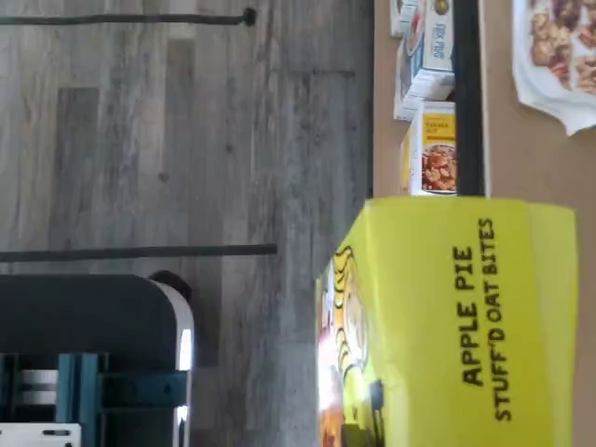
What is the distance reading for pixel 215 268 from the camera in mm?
1033

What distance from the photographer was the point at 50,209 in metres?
1.060

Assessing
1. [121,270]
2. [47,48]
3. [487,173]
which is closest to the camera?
[487,173]

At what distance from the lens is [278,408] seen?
38.84 inches

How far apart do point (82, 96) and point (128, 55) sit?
12.1cm

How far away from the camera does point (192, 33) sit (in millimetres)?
1116

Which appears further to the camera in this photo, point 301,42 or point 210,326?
point 301,42

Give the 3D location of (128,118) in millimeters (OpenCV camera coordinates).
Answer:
(-343, -222, 1089)

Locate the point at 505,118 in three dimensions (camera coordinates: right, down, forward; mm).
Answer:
(114, -66, 323)

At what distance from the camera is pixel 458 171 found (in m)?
0.375

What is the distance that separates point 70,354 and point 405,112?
2.097ft

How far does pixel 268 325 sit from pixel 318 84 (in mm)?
471

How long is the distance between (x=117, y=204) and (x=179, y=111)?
214 mm

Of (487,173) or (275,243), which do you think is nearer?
(487,173)

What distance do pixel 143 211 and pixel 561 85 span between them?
0.882 metres

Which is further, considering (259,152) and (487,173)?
(259,152)

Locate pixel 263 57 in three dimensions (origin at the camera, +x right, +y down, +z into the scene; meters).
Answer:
(-0.084, -0.345, 1.103)

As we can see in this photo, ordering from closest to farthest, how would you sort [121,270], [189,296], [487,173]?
[487,173] < [189,296] < [121,270]

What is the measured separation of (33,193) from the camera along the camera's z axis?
1067 mm

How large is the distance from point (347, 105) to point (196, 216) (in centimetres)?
35.9

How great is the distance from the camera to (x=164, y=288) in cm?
71.8

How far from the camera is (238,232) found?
3.423 ft

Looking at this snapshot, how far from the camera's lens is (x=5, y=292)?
0.693 meters
